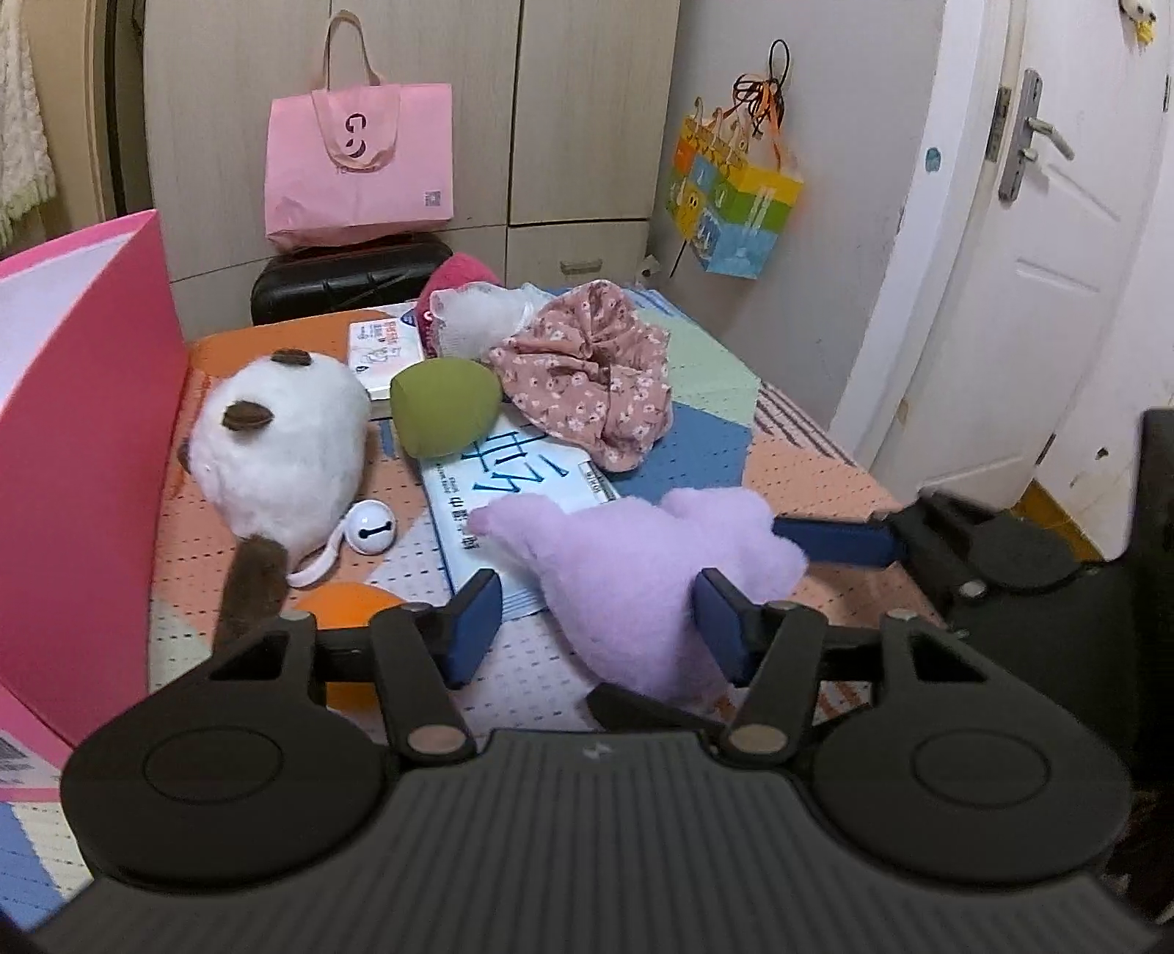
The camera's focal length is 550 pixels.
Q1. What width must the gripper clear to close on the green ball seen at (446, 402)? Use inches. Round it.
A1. 2 in.

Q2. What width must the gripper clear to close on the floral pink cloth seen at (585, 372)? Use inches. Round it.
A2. 3 in.

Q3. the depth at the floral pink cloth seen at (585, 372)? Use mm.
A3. 243 mm.

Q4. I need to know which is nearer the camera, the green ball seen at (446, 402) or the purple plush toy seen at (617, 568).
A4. The purple plush toy.

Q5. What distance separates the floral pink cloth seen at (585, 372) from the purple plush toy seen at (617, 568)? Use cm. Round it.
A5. 11 cm.

